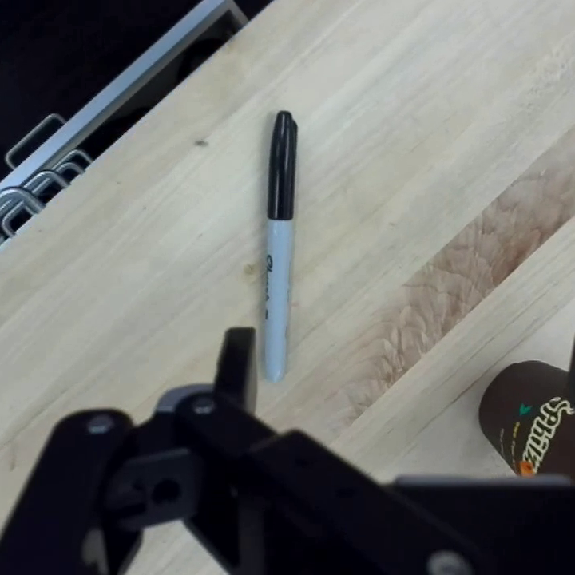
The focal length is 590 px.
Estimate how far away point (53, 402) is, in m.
0.288
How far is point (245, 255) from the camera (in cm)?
29.4
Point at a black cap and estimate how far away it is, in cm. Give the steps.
Position in the image: (286, 128)
Edge pixels: (280, 219), (285, 111)
Span in the image = √((285 - 280)² + (219 - 111)²) = 108 px
True span ≈ 5.0 cm
Depth = focal length · true span / span in the image = 590 · 5.0 / 108 = 27.3 cm
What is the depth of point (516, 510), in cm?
9.0
